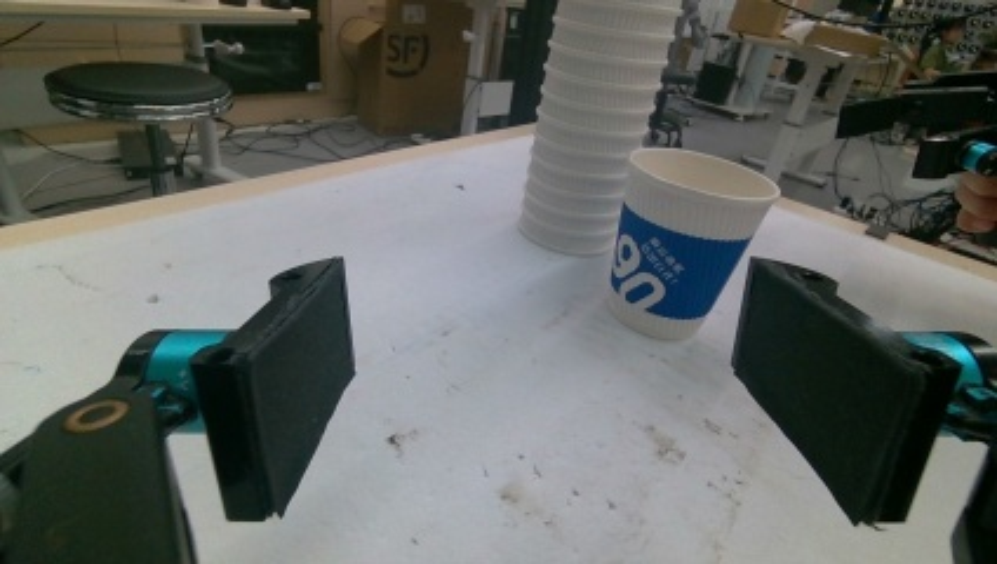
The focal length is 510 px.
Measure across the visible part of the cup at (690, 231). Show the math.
Actual size ~ 11.1 cm
Edges: (663, 339), (709, 157)
Size in pixels = sqrt((709 - 663)**2 + (339 - 157)**2) = 188 px
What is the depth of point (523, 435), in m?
0.22
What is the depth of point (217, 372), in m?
0.07
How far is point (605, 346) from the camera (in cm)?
28.1
